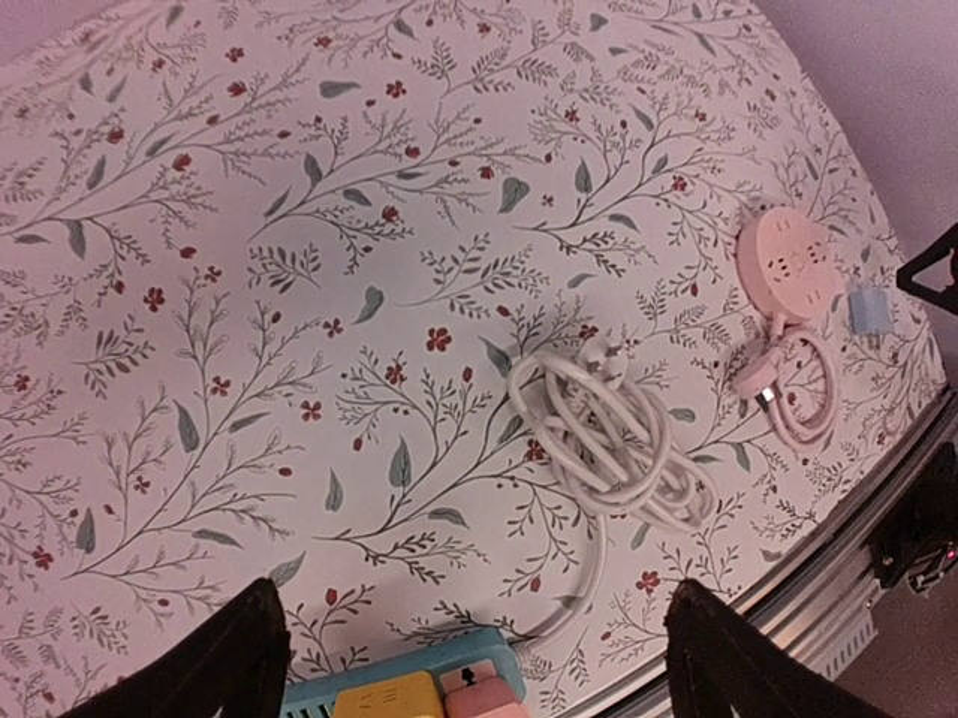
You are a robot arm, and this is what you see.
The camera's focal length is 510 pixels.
### How is the pink plug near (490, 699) positioned relative to the gripper's fingertips? Answer with x, y, z in mm, where the camera axes are x right, y down, z forward.
[8, 142, 148]

### Write the position of the yellow cube socket relative to the camera as x, y, z, in mm, using the axes x right, y down, z forward.
[-35, 184, 228]

